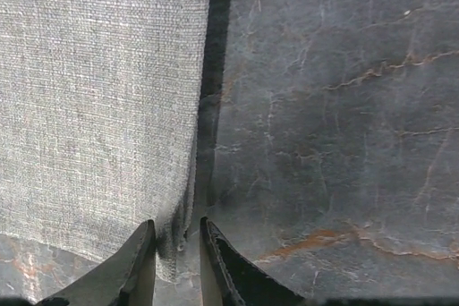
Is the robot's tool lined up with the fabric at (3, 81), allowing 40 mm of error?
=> no
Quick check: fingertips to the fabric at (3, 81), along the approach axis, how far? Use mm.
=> It's 52 mm.
